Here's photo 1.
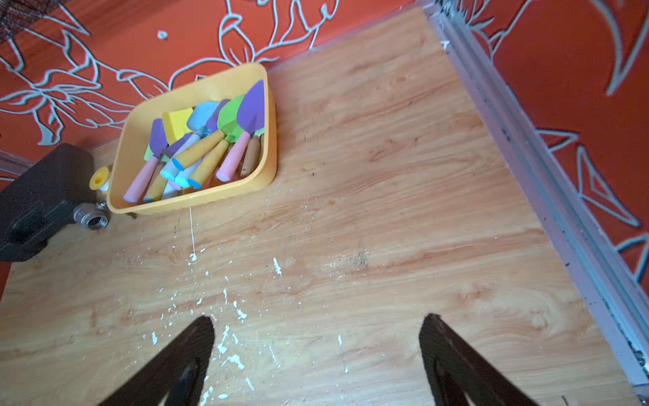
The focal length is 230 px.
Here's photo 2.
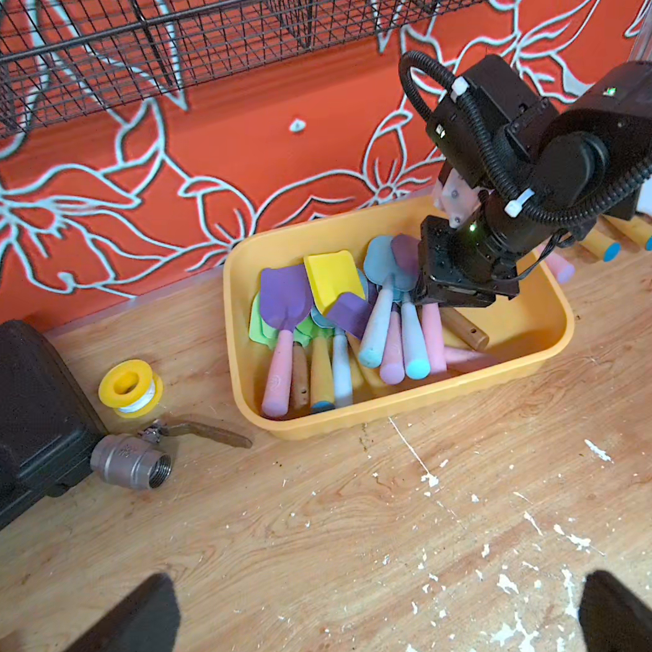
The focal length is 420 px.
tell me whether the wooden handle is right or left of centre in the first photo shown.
Left
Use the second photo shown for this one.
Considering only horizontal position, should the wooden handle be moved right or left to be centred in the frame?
Left
